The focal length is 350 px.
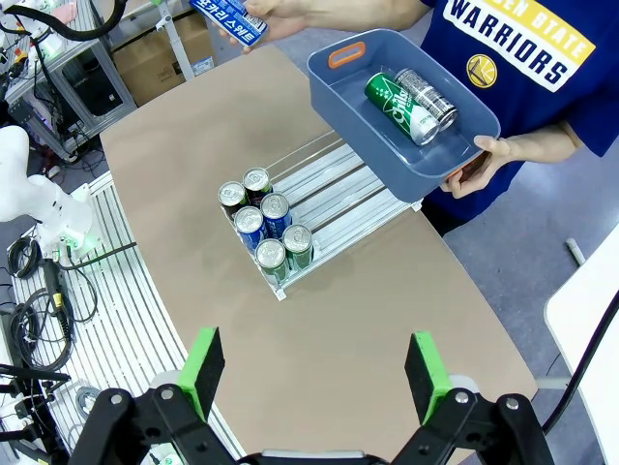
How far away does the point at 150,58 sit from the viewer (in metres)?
1.70

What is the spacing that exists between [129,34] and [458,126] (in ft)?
7.28

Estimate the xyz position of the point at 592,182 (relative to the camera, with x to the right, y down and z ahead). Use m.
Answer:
(1.957, -0.398, 1.804)

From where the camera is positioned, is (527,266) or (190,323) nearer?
(190,323)

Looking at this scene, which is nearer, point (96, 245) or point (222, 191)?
point (222, 191)

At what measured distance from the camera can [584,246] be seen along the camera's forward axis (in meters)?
1.66

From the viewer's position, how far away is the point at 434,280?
707 millimetres

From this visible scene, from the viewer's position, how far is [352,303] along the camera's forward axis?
0.70 metres

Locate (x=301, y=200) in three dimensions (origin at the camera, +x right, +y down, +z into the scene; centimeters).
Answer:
(-1.6, -9.0, 77.3)

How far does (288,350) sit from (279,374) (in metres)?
0.05

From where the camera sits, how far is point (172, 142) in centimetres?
84.2

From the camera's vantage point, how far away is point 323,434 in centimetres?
61.0

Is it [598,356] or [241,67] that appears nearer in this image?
[598,356]

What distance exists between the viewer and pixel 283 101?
2.880 ft

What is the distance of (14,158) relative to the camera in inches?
20.94

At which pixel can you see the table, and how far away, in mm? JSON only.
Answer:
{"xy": [387, 320], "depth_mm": 683}

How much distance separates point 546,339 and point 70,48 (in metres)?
2.89

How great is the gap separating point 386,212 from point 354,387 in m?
0.38
